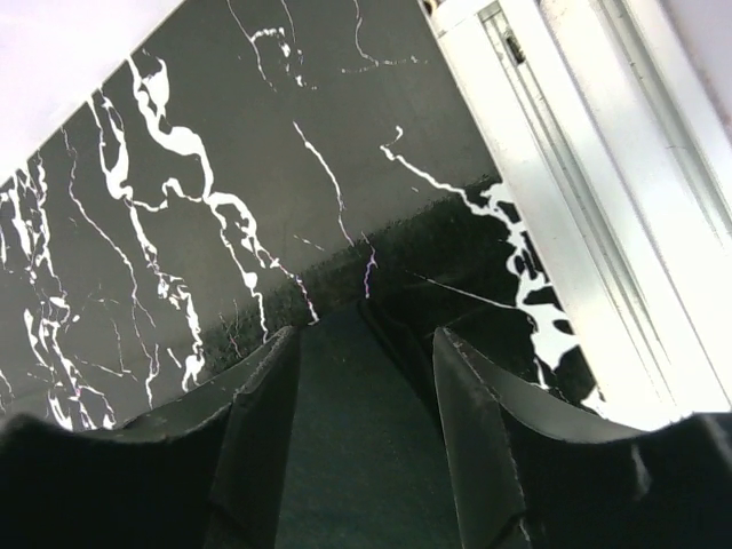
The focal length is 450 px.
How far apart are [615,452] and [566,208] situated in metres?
0.112

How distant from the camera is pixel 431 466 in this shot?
167 millimetres

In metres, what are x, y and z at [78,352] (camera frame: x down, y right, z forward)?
(0.041, -0.165, 0.250)

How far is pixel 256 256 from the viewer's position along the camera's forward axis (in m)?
0.191

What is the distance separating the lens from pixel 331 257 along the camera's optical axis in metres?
0.177

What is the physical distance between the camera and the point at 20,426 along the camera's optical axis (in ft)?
0.119

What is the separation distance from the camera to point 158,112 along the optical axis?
0.669ft

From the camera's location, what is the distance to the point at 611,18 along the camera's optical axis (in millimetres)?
131

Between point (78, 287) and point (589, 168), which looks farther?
point (78, 287)

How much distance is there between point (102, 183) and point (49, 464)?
0.224 metres

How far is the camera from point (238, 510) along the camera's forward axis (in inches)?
3.23

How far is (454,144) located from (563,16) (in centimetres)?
4.9

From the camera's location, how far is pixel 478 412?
0.091 meters

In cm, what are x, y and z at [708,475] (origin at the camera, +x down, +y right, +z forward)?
(1.5, 2.6, 3.4)

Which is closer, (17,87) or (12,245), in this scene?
(17,87)

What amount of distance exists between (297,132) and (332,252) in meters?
0.049

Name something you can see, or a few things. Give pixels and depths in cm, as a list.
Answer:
- black t-shirt [343,458]: 18.1 cm
- pale rail [595,172]: 13.7 cm
- table [172,172]: 20.5 cm

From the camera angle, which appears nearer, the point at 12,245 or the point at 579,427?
the point at 579,427
